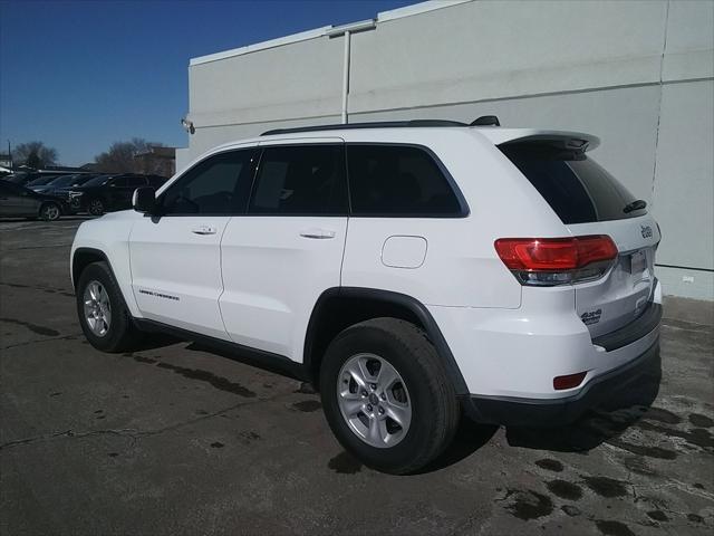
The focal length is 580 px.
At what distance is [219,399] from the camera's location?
431 centimetres

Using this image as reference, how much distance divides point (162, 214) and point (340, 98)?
896 centimetres

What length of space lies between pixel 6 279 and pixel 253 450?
25.3 ft

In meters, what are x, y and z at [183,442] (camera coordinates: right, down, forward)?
(-1.07, 1.08, 3.59)

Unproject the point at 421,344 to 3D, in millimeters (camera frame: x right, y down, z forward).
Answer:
(327, 390, 2973)

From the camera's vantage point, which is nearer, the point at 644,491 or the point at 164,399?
the point at 644,491

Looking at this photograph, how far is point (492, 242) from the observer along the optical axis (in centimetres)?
276

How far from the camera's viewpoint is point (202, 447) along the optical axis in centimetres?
354

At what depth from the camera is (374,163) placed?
3.39m

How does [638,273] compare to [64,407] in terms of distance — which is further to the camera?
[64,407]

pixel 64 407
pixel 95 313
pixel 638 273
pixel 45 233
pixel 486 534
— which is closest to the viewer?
pixel 486 534

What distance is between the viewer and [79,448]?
3486 millimetres

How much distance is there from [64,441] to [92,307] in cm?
202

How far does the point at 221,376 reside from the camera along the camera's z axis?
4.79 meters

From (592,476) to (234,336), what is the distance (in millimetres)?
2389

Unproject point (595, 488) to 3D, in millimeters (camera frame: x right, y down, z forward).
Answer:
(1289, 1192, 3152)

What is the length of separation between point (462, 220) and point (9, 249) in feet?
41.9

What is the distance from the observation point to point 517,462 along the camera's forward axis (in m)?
3.42

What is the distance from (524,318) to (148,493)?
2.09 m

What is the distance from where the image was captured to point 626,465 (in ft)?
11.3

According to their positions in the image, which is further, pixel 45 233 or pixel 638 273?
pixel 45 233

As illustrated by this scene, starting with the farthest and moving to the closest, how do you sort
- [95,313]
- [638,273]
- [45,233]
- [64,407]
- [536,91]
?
[45,233] → [536,91] → [95,313] → [64,407] → [638,273]

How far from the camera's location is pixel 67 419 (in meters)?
3.89
